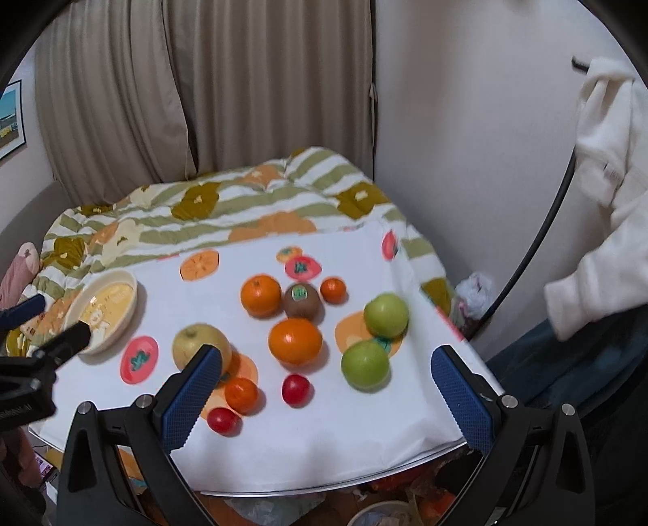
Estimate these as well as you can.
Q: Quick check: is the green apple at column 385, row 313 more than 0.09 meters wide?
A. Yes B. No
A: B.
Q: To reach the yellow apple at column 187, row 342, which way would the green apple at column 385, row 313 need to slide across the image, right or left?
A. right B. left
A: B.
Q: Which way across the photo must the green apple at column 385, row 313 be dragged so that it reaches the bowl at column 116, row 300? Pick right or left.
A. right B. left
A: B.
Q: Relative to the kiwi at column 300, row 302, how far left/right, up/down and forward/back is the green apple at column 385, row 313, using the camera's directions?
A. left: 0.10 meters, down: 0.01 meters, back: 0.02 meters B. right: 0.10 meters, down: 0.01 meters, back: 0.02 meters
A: B.
